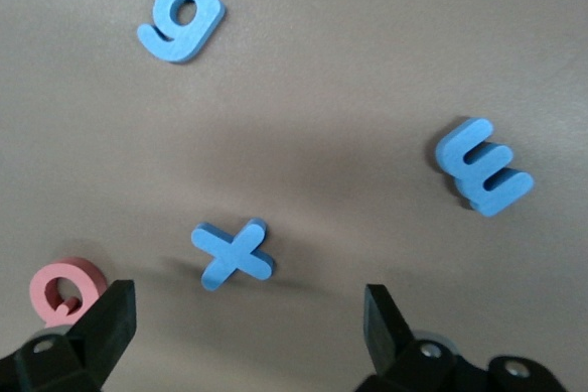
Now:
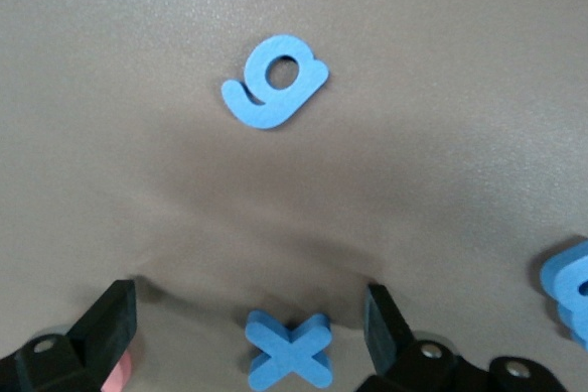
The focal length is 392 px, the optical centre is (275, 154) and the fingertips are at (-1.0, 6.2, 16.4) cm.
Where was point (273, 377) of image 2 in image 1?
[222, 276]
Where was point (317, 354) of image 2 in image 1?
[255, 250]
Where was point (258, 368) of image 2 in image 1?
[208, 269]
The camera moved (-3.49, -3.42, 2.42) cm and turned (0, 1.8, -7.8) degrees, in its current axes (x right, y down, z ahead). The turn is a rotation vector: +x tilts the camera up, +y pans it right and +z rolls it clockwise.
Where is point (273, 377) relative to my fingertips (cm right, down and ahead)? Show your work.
Match in image 1: (222, 276)
Lens distortion: small
Corrected for the turn = (222, 276) rotated by (0, -1.8, 7.8) degrees = (193, 267)
Shift in y = 267 - 377 = -110 px
Pixels from centre = 267 - 154 = 113 px
Depth = (focal length * move down - pixels from centre * move ahead) / shift = (392 * (-3.42) - 113 * 2.42) / (-110) = (-1340.64 - 273.46) / (-110) = -1614.1 / (-110) = 14.7 cm
Right of the camera = (x - centre x) * depth / focal length = (273 - 275) * 14.7 / 392 = -0.1 cm
Down from the camera = (y - centre y) * depth / focal length = (377 - 154) * 14.7 / 392 = 8.4 cm
From the fingertips = (right, down, depth) - fingertips = (-0.1, 8.4, 14.7) - (-1.0, 6.2, 16.4) = (0.9, 2.2, -1.7) cm
Between the fingers? no
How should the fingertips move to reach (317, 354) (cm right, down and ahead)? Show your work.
Match in image 1: (255, 250)
Lens distortion: small
Corrected for the turn = (255, 250) rotated by (0, -1.8, 7.8) degrees = (230, 246)
Shift in y = 246 - 354 = -108 px
Pixels from centre = 246 - 154 = 92 px
Depth = (focal length * move down - pixels from centre * move ahead) / shift = (392 * (-3.42) - 92 * 2.42) / (-108) = (-1340.64 - 222.64) / (-108) = -1563.28 / (-108) = 14.5 cm
Right of the camera = (x - centre x) * depth / focal length = (317 - 275) * 14.5 / 392 = 1.6 cm
Down from the camera = (y - centre y) * depth / focal length = (354 - 154) * 14.5 / 392 = 7.4 cm
From the fingertips = (right, down, depth) - fingertips = (1.6, 7.4, 14.5) - (-1.0, 6.2, 16.4) = (2.6, 1.2, -1.9) cm
Between the fingers? maybe
